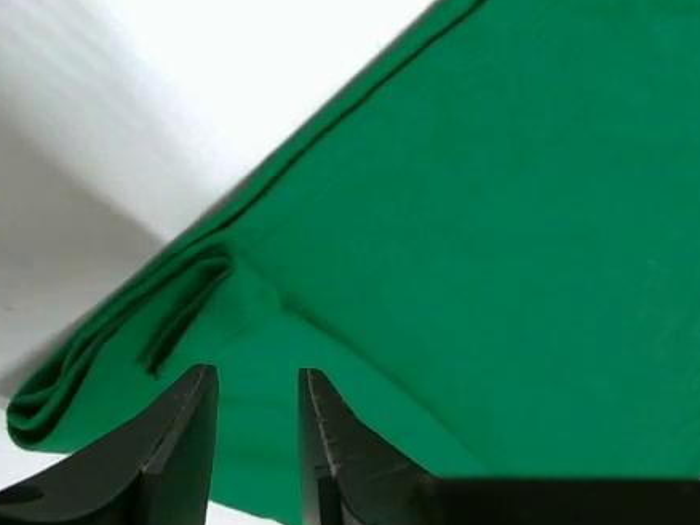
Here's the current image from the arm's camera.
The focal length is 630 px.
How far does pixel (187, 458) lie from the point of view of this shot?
roughly 10.3 cm

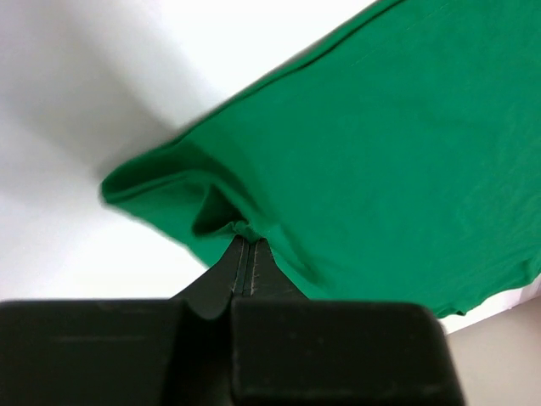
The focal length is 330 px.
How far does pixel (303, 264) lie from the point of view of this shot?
roughly 30.2 cm

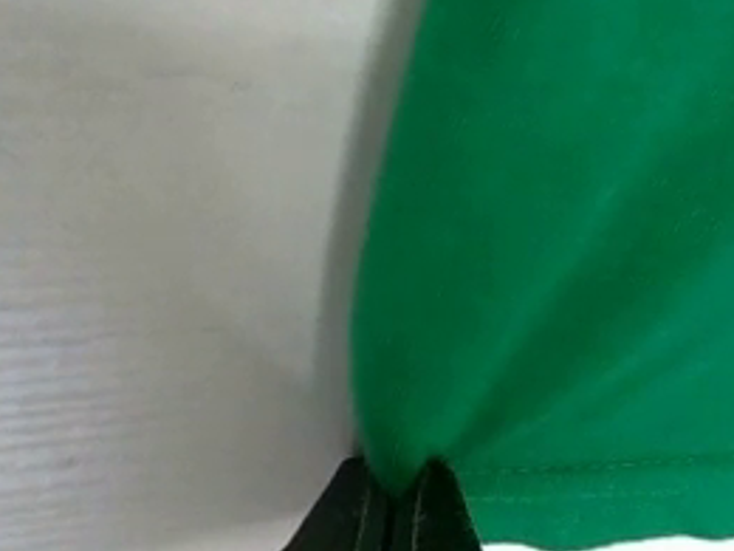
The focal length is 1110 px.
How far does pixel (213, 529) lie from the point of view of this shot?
roughly 15.0 cm

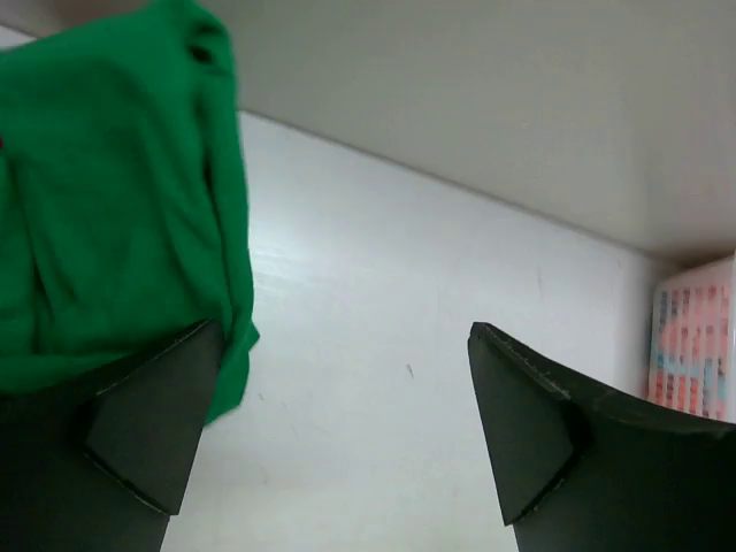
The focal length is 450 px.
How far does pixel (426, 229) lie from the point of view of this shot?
roughly 38.2 cm

